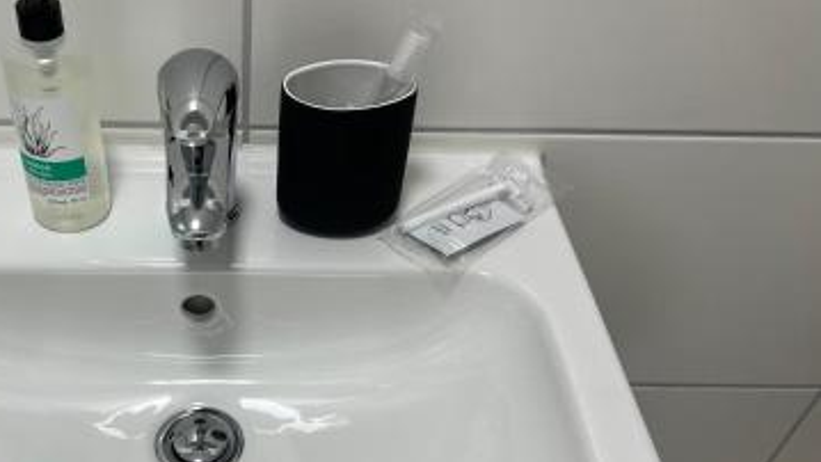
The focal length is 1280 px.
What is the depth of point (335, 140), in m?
0.82
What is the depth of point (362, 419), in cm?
89.3
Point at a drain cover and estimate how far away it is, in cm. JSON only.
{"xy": [200, 442], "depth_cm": 88.8}
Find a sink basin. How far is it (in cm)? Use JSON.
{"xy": [104, 373], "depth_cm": 91.7}
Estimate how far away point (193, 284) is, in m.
0.88
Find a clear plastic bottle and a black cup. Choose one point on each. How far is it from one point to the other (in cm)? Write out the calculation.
Clear plastic bottle: at (53, 115), depth: about 82.3 cm
Black cup: at (341, 147), depth: about 82.8 cm
Offset across the image: about 18.6 cm
Depth offset = 82.8 - 82.3 = 0.5 cm
Straight-line distance = sqrt(offset across the image^2 + depth offset^2) = sqrt(18.6^2 + 0.5^2) = 18.6 cm
